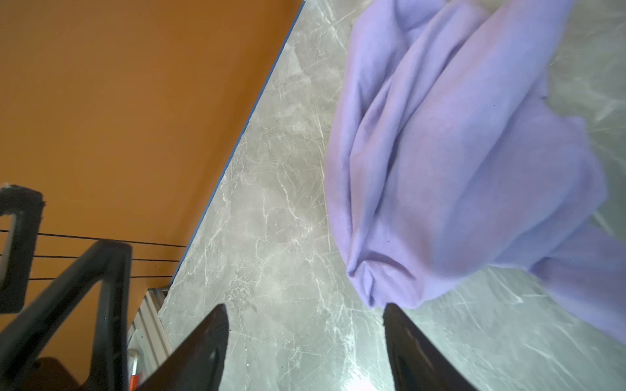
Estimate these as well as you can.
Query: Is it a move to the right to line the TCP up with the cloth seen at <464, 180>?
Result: Yes.
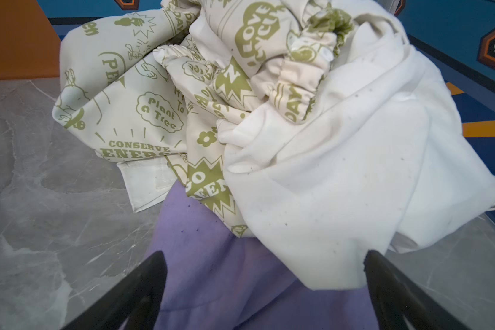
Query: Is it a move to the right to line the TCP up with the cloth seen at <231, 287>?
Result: No.
